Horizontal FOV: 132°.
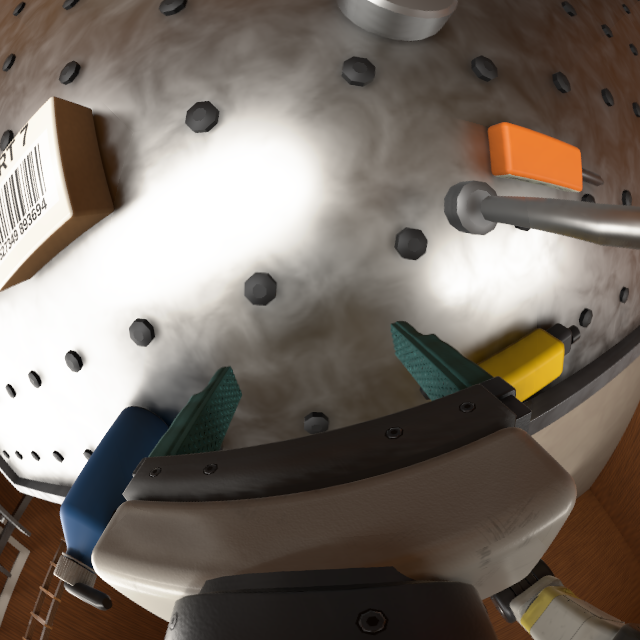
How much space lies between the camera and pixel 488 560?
2.7 cm

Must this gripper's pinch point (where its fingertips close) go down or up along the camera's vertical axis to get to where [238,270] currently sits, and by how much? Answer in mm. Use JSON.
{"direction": "up", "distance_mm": 69}

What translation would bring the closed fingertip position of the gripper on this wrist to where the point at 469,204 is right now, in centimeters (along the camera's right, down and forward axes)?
(9.6, -9.8, -4.2)

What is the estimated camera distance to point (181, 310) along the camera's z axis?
0.229 metres

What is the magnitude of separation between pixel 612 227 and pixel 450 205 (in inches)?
4.30

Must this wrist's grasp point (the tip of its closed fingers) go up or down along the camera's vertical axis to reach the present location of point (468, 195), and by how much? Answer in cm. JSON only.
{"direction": "up", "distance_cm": 10.4}

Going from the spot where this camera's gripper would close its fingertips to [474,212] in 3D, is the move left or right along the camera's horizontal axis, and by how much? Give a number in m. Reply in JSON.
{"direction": "right", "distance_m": 0.100}

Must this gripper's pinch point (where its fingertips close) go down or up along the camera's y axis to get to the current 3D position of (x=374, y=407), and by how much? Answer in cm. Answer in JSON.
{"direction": "down", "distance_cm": 6.6}

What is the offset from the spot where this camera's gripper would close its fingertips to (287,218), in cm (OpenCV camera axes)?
(-2.1, -10.8, 2.3)

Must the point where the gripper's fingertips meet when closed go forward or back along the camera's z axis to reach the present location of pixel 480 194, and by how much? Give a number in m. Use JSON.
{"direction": "back", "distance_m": 0.044}

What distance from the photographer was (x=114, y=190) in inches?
7.14

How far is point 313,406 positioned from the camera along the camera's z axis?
0.907 ft

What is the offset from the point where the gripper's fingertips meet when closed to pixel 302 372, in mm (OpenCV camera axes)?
(-12, 22, 76)

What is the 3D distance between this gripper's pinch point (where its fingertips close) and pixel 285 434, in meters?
0.150

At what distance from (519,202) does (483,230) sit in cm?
5.0

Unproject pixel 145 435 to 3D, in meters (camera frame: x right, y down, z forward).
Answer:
(-0.187, 0.124, 0.238)

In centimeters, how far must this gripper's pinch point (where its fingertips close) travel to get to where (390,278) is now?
10.2

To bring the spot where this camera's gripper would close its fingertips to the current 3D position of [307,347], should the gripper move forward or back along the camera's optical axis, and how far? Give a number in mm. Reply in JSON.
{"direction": "forward", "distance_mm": 66}

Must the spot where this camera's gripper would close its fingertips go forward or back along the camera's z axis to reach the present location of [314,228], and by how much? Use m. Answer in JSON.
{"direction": "forward", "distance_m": 0.027}
